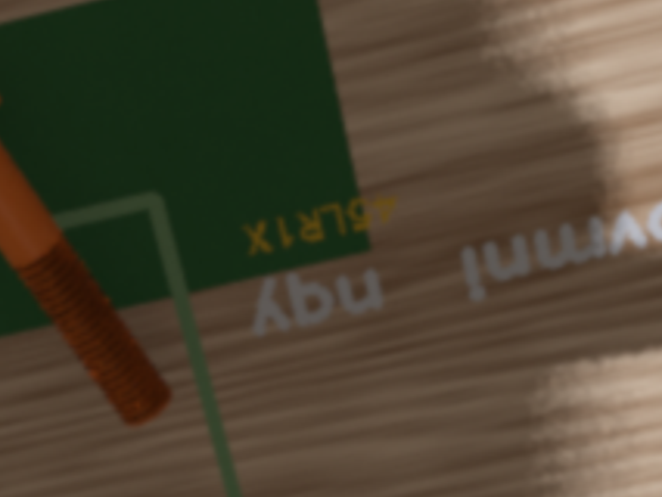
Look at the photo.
| estimated depth of the bolt near [26, 234] (inches) | 6.5 |
| farthest of the point at [613, 424] and the point at [402, 1] | point at [613, 424] |
| line length the bolt near [26, 234] to the point at [402, 1] (inches) | 2.2 |
| distance camera to the point at [41, 405] (inches) | 7.3 |
| range to the point at [200, 23] (inches) | 6.6 |
| the point at [371, 69] range from camera (inches) | 6.8 |
| the point at [107, 200] observed depth (inches) | 6.9 |
